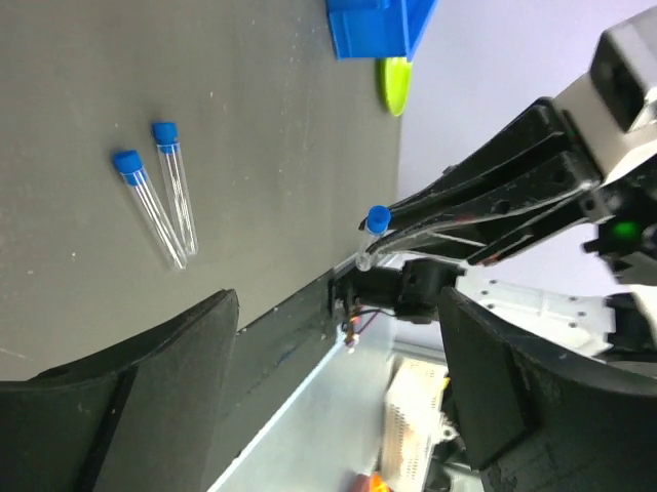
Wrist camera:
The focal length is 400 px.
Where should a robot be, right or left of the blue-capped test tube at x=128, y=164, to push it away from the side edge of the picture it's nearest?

Left

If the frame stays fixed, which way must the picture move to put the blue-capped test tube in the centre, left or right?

Right

